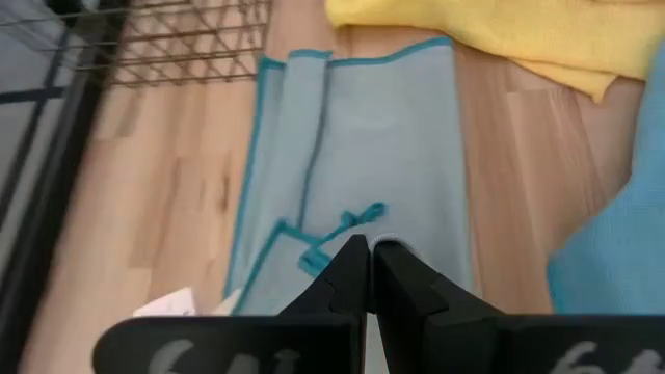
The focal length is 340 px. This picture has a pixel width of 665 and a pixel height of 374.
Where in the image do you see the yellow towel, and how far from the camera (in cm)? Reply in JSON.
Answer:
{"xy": [540, 32], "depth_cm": 24.2}

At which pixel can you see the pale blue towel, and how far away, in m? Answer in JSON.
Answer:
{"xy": [384, 136], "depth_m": 0.248}

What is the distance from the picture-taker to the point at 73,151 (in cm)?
29.4

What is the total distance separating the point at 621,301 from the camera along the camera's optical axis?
16.5 centimetres

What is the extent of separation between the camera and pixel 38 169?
0.923 feet

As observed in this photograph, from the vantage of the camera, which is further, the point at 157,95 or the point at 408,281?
the point at 157,95

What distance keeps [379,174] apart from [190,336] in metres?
0.211

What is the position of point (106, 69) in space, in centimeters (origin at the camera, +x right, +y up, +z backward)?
(-22.8, 12.1, -33.1)

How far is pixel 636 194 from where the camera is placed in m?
0.173

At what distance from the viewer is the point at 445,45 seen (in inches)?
9.69

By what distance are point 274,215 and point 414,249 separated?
100 millimetres

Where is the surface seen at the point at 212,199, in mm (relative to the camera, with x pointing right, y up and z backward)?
(-95, -7, -259)

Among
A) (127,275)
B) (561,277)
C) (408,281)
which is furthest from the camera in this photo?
(127,275)

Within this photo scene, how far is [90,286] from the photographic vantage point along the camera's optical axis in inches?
10.00

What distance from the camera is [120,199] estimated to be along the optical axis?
27.7 centimetres

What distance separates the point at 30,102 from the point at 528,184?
1.392ft

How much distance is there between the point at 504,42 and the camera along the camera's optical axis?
0.245 meters

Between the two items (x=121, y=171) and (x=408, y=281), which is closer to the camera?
(x=408, y=281)

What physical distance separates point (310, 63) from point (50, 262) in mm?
266
